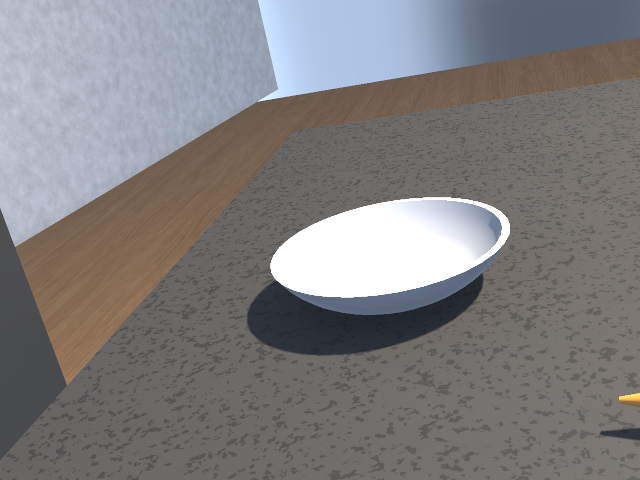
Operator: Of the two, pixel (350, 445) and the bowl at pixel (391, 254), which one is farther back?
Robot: The bowl at pixel (391, 254).
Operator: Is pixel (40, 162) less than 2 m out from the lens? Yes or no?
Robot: No.
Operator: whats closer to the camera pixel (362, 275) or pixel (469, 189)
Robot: Pixel (362, 275).
